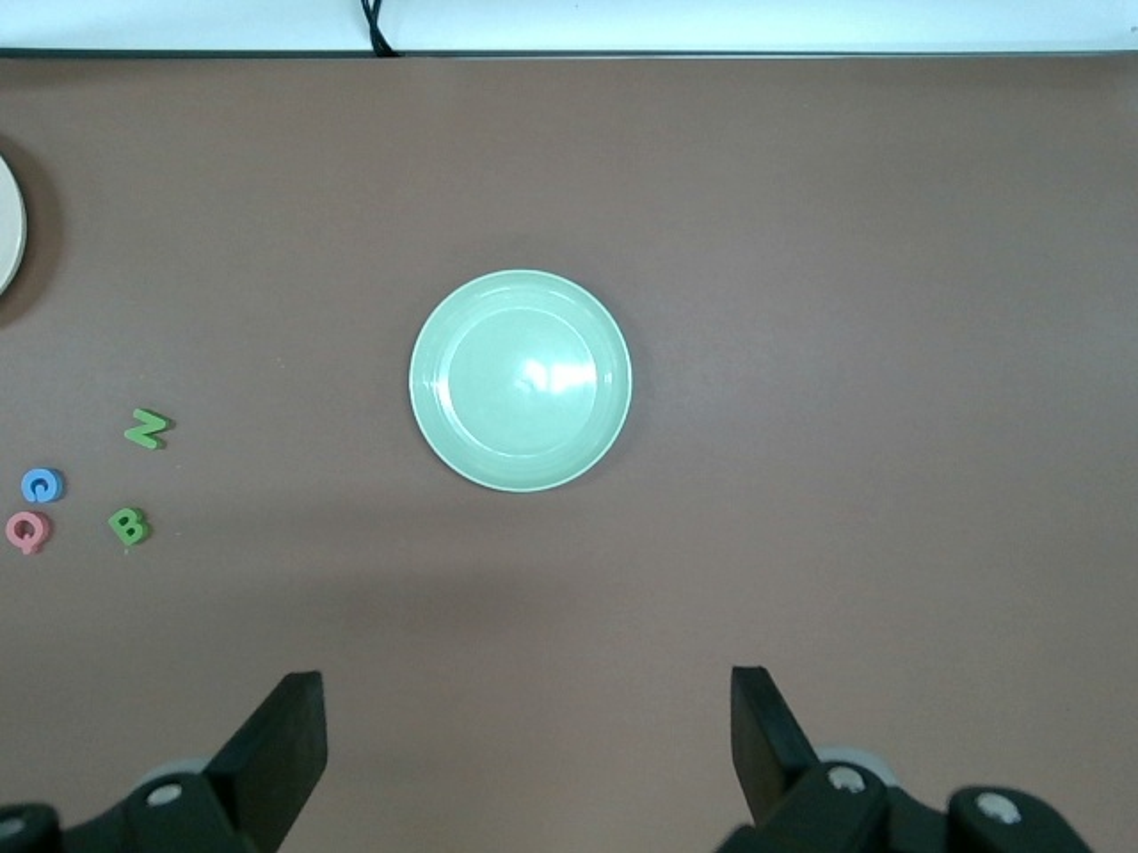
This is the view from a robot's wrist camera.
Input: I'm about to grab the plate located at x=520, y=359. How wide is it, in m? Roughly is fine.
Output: 0.20 m
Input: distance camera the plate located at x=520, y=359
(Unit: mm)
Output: 635 mm
